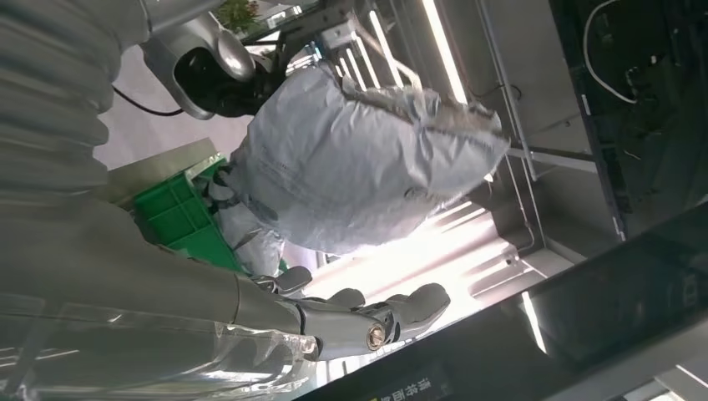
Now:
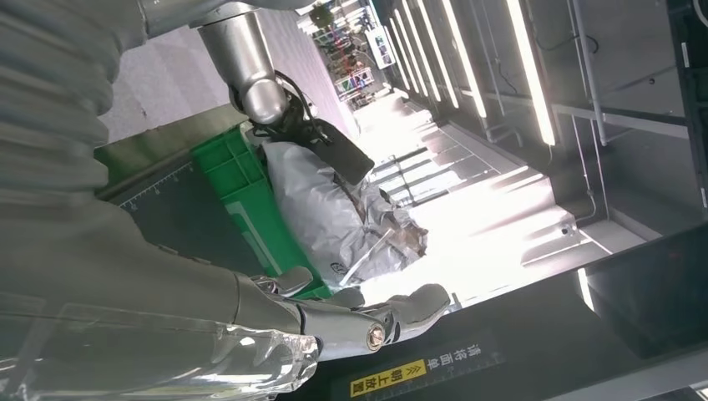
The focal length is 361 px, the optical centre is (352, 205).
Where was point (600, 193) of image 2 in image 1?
[536, 224]
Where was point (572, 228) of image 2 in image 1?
[515, 258]
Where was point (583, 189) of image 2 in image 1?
[521, 221]
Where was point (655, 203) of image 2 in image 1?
[583, 231]
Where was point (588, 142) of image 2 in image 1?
[521, 178]
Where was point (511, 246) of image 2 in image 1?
[461, 278]
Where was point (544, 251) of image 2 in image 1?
[492, 281]
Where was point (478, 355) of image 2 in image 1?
[428, 388]
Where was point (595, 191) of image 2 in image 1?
[532, 223]
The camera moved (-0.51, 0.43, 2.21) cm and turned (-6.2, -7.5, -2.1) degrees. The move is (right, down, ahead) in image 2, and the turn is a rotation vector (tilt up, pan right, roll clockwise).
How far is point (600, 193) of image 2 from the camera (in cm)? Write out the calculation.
Same point in image 1: (536, 224)
Lens distortion: small
With the camera's turn undone = (536, 224) rotated by (6.2, 7.5, 2.1) degrees = (600, 193)
Shift in x = 600 - 600 = 0 px, too small to triangulate
Depth by eye ≈ 358.3 cm
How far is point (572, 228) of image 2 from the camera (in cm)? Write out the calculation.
Same point in image 1: (515, 258)
Lens distortion: small
With the camera's turn undone = (515, 258) rotated by (6.2, 7.5, 2.1) degrees = (572, 228)
Shift in x = 572 - 572 = 0 px, too small to triangulate
Depth by eye ≈ 353.4 cm
